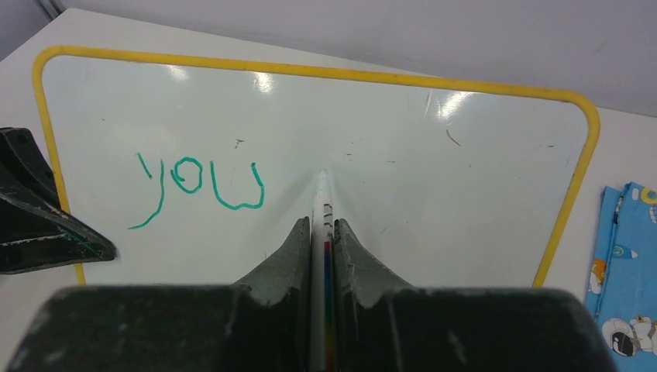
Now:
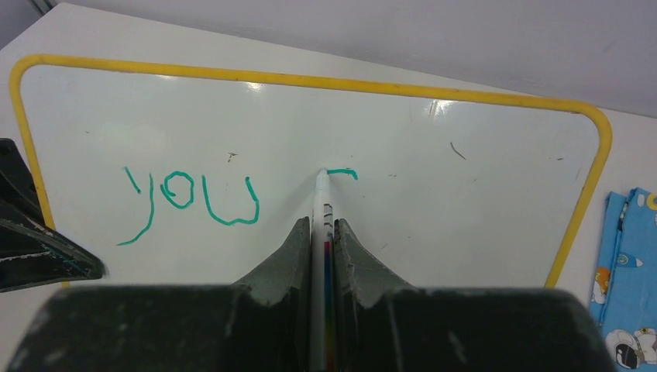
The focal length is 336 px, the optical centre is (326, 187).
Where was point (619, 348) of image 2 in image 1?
[615, 336]
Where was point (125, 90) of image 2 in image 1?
[139, 79]
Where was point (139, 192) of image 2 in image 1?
[151, 177]
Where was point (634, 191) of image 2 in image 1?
[628, 186]
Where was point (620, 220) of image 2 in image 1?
[615, 213]
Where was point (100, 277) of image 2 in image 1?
[112, 258]
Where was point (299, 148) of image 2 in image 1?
[303, 135]
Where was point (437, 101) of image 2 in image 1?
[434, 91]
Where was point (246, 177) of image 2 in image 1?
[252, 163]
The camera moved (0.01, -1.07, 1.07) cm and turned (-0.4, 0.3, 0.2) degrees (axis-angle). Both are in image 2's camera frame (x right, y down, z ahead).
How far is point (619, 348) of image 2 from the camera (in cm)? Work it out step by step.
In image 1: (615, 336)
Lens distortion: small
Without the rotation = (615, 336) rotated by (0.4, -0.3, -0.2) degrees = (612, 332)
Parallax in y = 332 − 348 = -16 px
Pixels from centre = 332 − 187 = 145 px
Depth = (focal length × move down − pixels from centre × move ahead) / parallax = (336 × (-1.07) − 145 × 1.07) / (-16) = (-359.52 − 155.15) / (-16) = -514.67 / (-16) = 32.2 cm
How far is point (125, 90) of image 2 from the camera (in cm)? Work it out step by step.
In image 1: (139, 79)
Lens distortion: small
Without the rotation = (139, 79) rotated by (0.4, -0.3, -0.2) degrees = (136, 77)
Parallax in y = 77 − 90 = -13 px
Pixels from centre = 77 − 187 = -110 px
Depth = (focal length × move down − pixels from centre × move ahead) / parallax = (336 × (-1.07) − (-110) × 1.07) / (-13) = (-359.52 − (-117.7)) / (-13) = -241.82 / (-13) = 18.6 cm
